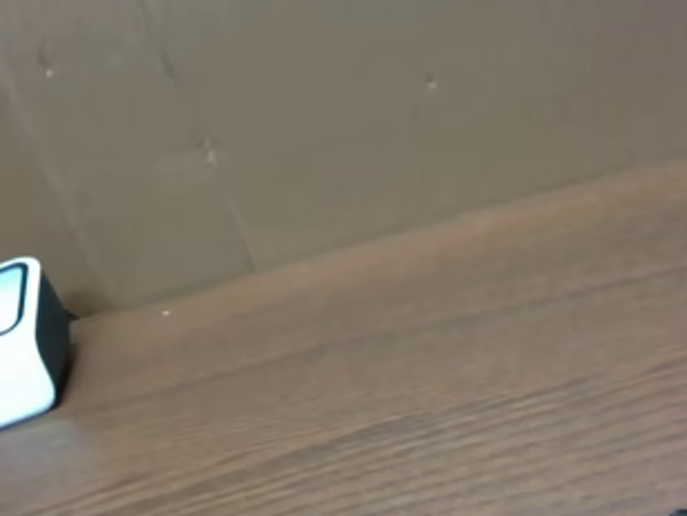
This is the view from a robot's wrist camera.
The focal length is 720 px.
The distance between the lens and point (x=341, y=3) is 22.0 inches.
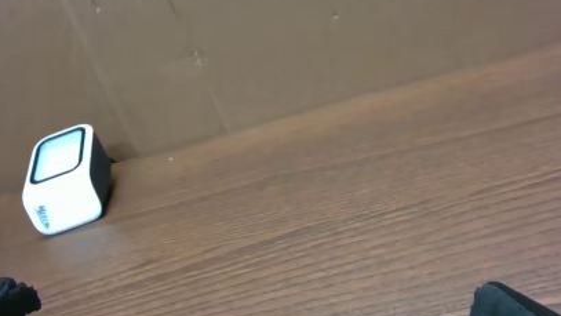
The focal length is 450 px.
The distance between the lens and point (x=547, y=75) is 19.9 inches.
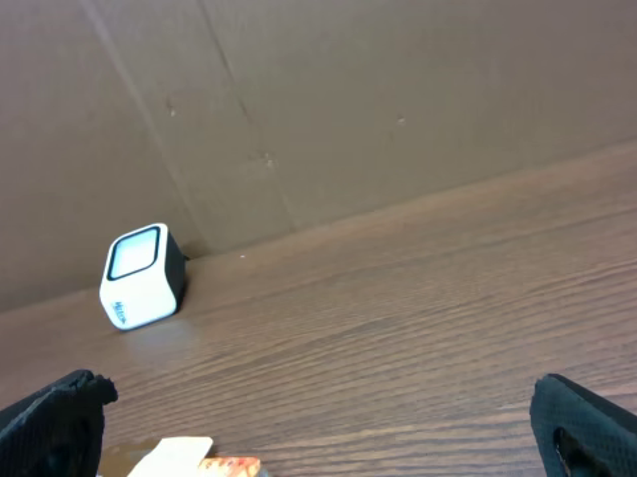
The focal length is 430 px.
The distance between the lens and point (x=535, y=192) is 20.1 inches.
